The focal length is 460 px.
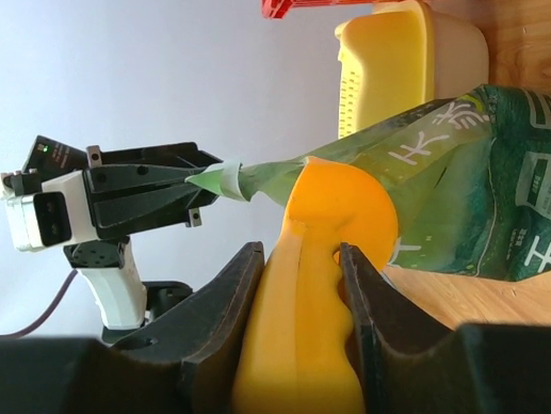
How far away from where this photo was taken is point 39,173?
404mm

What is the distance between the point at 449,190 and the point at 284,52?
2.582ft

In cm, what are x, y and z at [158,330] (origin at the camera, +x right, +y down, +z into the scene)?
(-2.0, 2.1, 8.2)

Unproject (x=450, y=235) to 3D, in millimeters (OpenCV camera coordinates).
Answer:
(100, 16, 256)

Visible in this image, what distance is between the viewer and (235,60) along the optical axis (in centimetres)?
95.7

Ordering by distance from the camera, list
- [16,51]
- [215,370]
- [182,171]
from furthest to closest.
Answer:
1. [16,51]
2. [182,171]
3. [215,370]

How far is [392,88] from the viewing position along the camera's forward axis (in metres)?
0.460

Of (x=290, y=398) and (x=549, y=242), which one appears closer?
(x=290, y=398)

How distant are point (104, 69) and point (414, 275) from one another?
0.722 metres

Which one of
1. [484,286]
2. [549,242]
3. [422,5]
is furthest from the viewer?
[484,286]

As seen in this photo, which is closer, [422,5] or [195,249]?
[422,5]

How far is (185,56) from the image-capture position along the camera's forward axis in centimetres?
94.7

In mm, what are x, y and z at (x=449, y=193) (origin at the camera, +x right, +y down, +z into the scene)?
(96, -7, 246)

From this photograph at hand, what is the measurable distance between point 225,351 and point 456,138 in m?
0.206

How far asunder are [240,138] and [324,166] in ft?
2.698

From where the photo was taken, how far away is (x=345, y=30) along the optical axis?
47.9 cm

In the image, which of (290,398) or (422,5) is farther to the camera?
(422,5)

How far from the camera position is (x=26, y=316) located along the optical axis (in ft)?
3.464

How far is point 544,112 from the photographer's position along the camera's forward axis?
26.2 centimetres

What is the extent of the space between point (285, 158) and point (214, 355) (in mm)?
960

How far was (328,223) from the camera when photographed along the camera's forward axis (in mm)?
175

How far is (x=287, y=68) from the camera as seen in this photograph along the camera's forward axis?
971 mm

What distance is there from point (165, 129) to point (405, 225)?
81.9 centimetres
